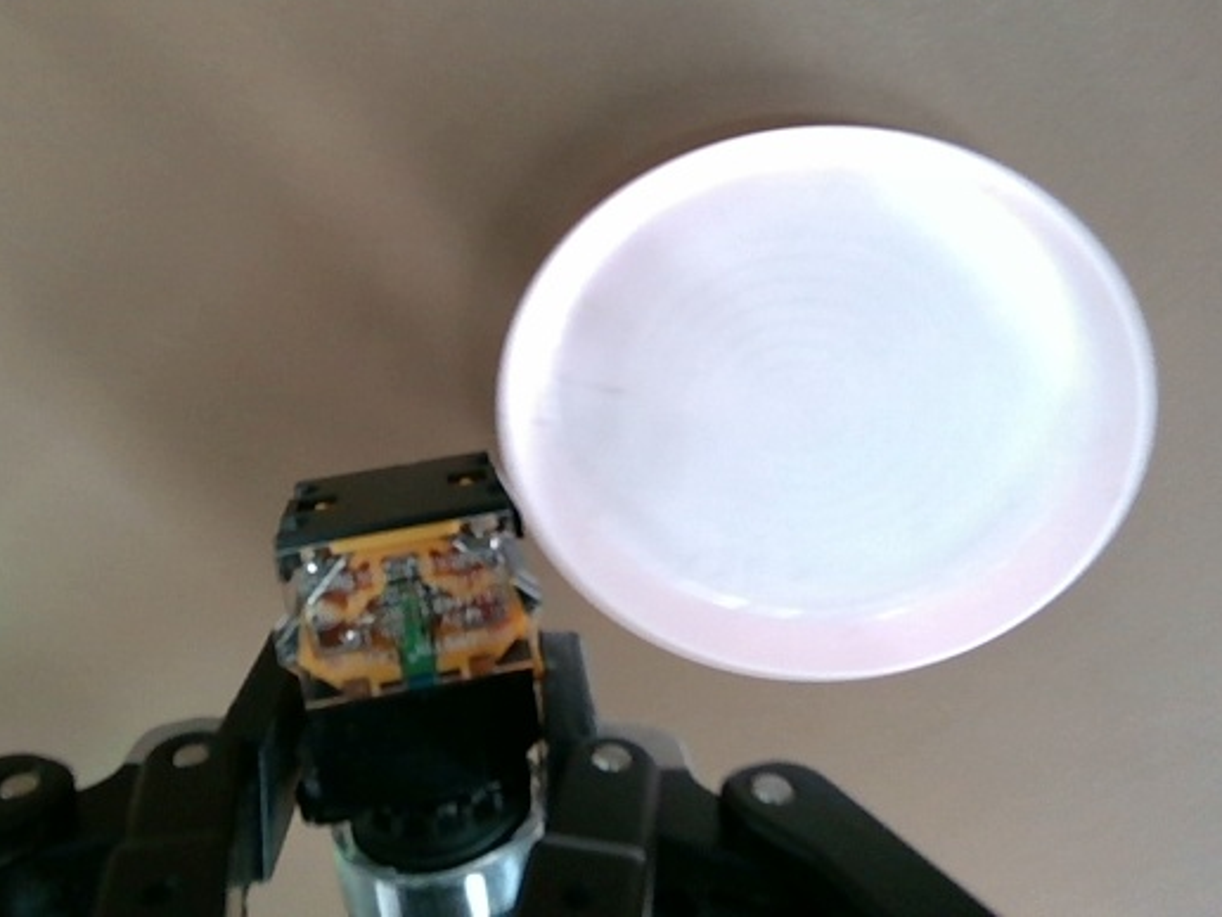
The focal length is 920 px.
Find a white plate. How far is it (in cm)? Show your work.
Location: (825, 396)
Endpoints: (498, 402), (1154, 402)
Span in pixels = 1154 - 498 = 656 px
Actual span ~ 18.5 cm
Distance = focal length * actual span / span in pixels = 920 * 18.5 / 656 = 25.9 cm
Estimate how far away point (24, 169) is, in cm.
32.3
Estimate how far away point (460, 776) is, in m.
0.124
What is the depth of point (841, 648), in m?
0.307
